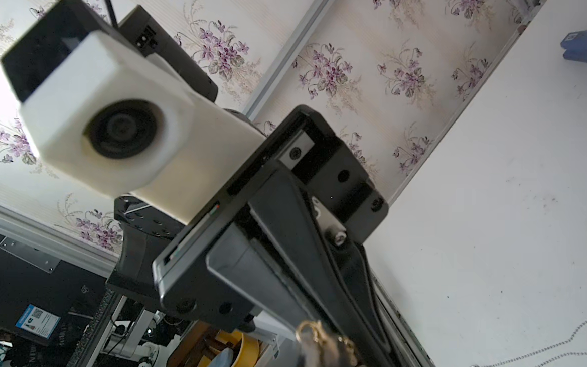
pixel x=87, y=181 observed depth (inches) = 4.5
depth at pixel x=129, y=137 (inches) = 4.5
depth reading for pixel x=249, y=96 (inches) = 28.2
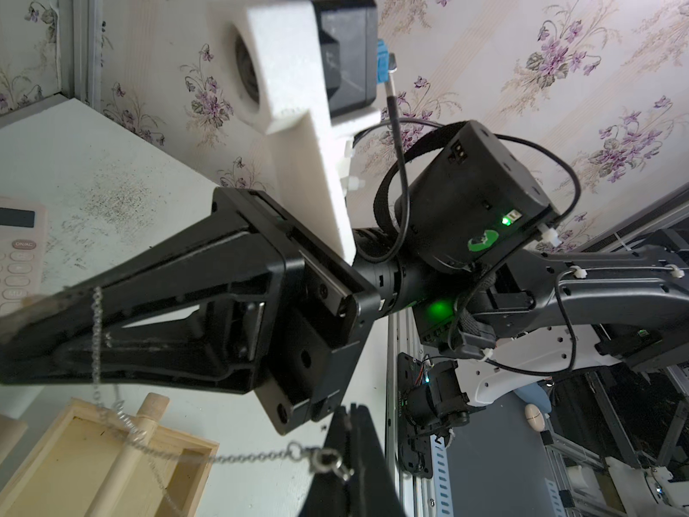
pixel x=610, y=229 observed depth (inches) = 24.2
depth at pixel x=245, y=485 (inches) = 14.1
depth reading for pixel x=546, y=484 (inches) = 26.1
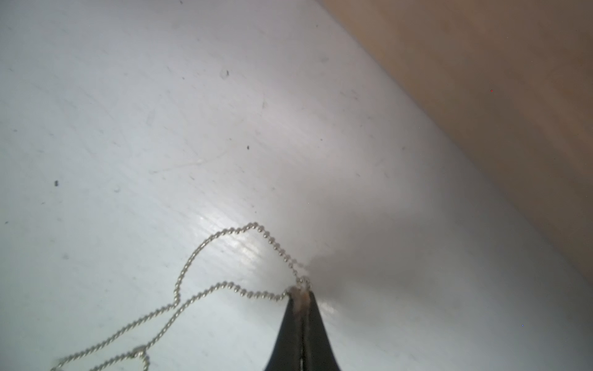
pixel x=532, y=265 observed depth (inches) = 4.0
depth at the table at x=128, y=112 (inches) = 3.9
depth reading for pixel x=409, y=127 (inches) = 3.8
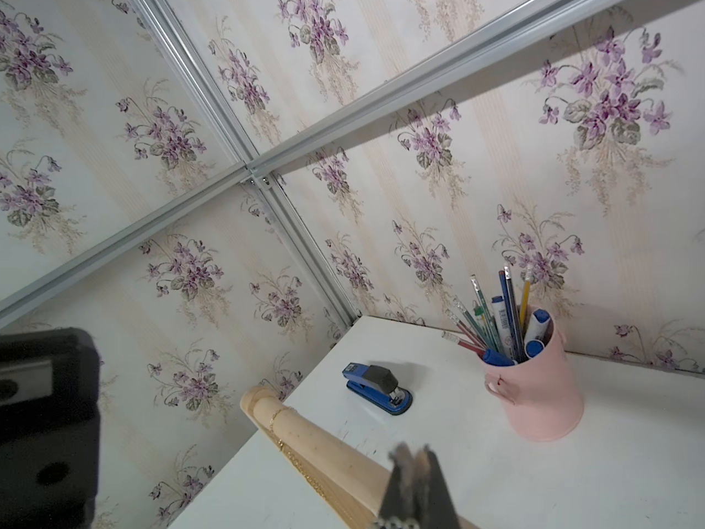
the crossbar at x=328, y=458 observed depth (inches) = 8.3
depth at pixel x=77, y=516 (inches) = 4.9
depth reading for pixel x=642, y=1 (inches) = 10.1
